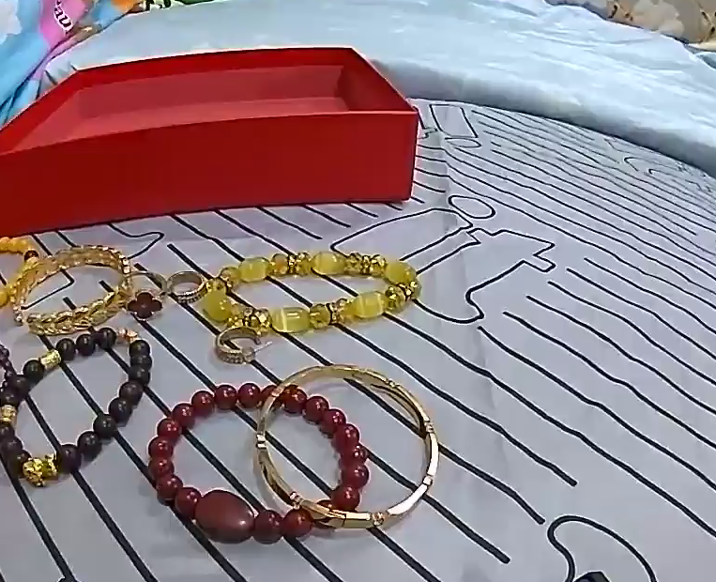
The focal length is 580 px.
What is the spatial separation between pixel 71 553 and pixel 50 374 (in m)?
0.083

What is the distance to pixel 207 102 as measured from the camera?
0.489 metres

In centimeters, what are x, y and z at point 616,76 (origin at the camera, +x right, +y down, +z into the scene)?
(30.4, -27.0, 61.7)

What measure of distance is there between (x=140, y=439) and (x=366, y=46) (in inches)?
20.04

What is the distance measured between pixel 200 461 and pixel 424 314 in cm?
10.7

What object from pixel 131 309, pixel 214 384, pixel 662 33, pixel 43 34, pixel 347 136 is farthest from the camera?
pixel 662 33

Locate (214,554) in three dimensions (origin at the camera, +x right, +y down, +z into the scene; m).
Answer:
(-0.038, 0.068, 0.139)

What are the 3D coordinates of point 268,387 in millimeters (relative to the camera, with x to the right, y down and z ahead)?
(-29, 31, 187)

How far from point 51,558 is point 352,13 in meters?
0.834

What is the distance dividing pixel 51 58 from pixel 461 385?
620mm

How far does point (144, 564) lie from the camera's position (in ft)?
0.438

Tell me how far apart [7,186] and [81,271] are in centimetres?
7.3

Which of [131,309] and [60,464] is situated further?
[131,309]

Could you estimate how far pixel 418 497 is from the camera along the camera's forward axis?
0.155 meters

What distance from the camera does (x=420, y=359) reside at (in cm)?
20.8

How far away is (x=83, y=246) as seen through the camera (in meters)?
0.256

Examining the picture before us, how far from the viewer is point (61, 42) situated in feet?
1.989

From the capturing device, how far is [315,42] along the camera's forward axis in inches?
22.70

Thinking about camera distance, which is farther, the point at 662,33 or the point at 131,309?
the point at 662,33

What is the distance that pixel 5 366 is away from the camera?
0.631 feet

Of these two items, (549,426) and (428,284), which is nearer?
(549,426)

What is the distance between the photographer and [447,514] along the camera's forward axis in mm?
152

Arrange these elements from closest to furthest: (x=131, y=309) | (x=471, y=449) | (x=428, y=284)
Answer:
(x=471, y=449)
(x=131, y=309)
(x=428, y=284)
